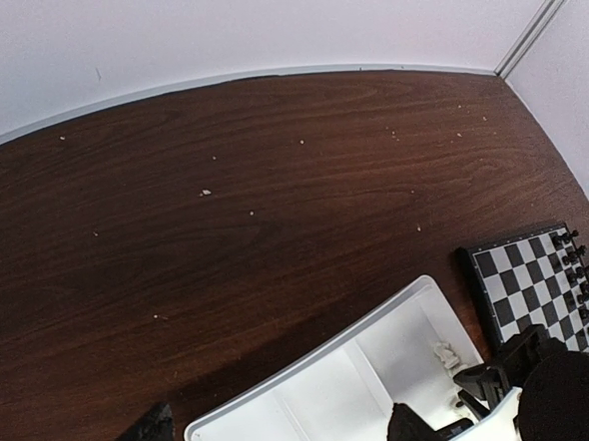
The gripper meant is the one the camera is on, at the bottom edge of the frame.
Question: how much further does the gripper need to advance to be level with the white plastic tray seen at (312,423)
Answer: About 4.9 inches.

Question: According to the camera on the gripper, do we move up or down to point at the white plastic tray seen at (312,423)?
Answer: Nudge it down.

Question: What side-to-side motion aligns the claw with the white plastic tray seen at (312,423)?
Answer: Should be 1.1 inches to the right.

